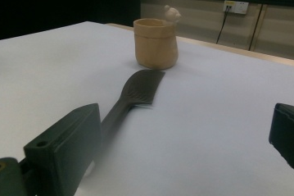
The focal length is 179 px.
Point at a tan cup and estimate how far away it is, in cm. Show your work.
Location: (155, 44)
Edge pixels: (134, 37), (175, 37)
Apparent size = 175 - 134 = 41 px
Real size ≈ 7.4 cm
Depth = focal length * real size / apparent size = 179 * 7.4 / 41 = 32.3 cm
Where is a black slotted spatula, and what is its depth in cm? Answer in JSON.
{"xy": [132, 98], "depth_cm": 24.5}
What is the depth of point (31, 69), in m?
0.328
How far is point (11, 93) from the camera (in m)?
0.261
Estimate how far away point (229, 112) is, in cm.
23.7
